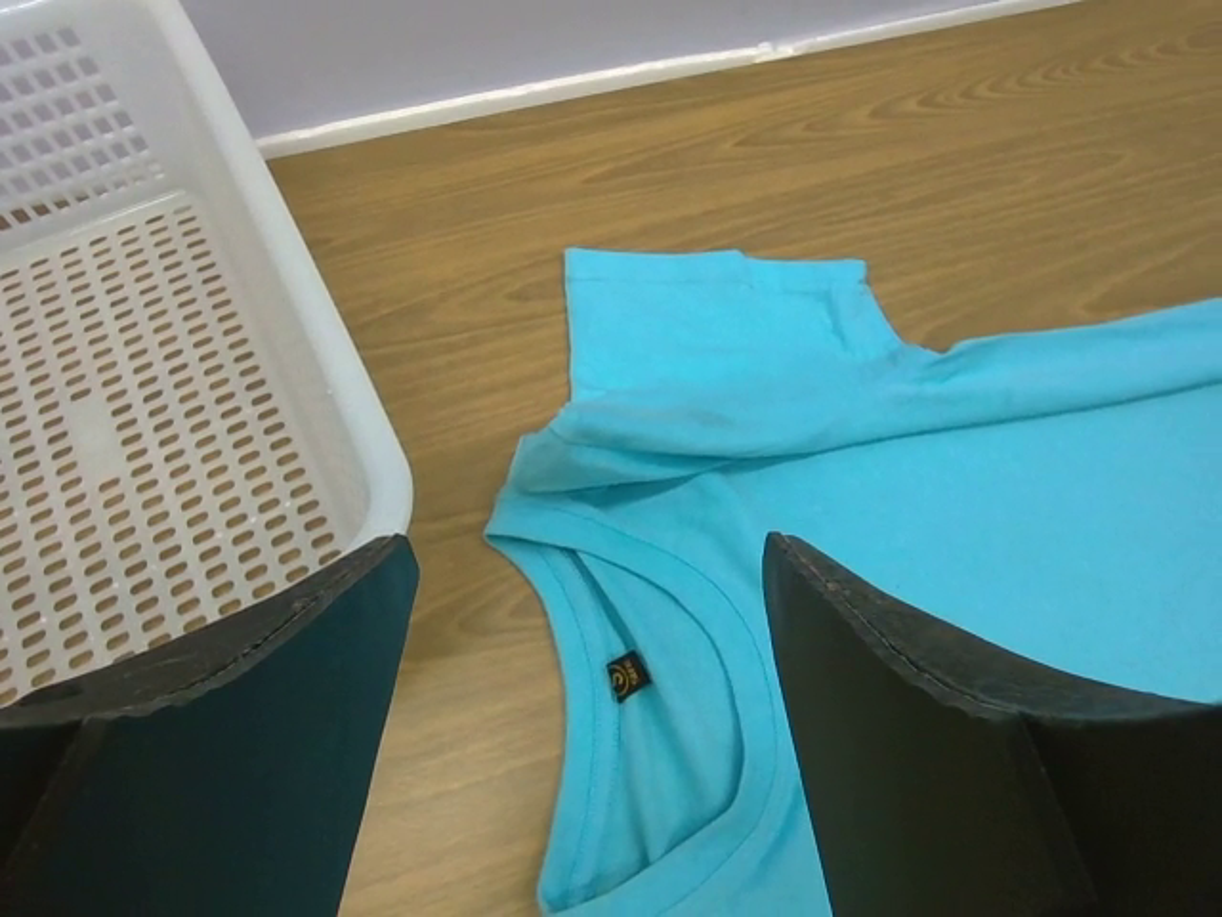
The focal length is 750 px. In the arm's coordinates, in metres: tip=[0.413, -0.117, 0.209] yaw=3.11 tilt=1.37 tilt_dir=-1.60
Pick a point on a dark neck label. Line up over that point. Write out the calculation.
Dark neck label: at (623, 673)
Going straight down, the gripper lands at: (601, 713)
Gap right in the image ≈ 0.010 m
Gap up in the image ≈ 0.015 m
Image right, in the arm's axes = (cos(yaw), sin(yaw)) = (cos(3.11), sin(3.11)) = (-1.000, 0.032)
Image up, in the arm's axes = (-sin(yaw), cos(yaw)) = (-0.032, -1.000)
Move = gap right × image right + gap up × image up = 0.010 × (-1.000, 0.032) + 0.015 × (-0.032, -1.000) = (-0.010, -0.015) m
New position = tip + move = (0.413, -0.117) + (-0.010, -0.015) = (0.403, -0.132) m
Length of the move = √((-0.010)² + (-0.015)²) = 0.018 m
Already lined up (within 0.02 m)? 0.018 < 0.02, so yes
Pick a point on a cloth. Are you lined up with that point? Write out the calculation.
Cloth: at (993, 459)
Going straight down, the gripper lands at: (601, 713)
Gap right in the image ≈ 0.193 m
Gap up in the image ≈ 0.118 m
Image right, in the arm's axes = (cos(yaw), sin(yaw)) = (cos(3.11), sin(3.11)) = (-1.000, 0.032)
Image up, in the arm's axes = (-sin(yaw), cos(yaw)) = (-0.032, -1.000)
Move = gap right × image right + gap up × image up = 0.193 × (-1.000, 0.032) + 0.118 × (-0.032, -1.000) = (-0.197, -0.112) m
New position = tip + move = (0.413, -0.117) + (-0.197, -0.112) = (0.216, -0.229) m
Length of the move = √((-0.197)² + (-0.112)²) = 0.227 m
Lined up (within 0.02 m)? 0.227 ≥ 0.02, so no
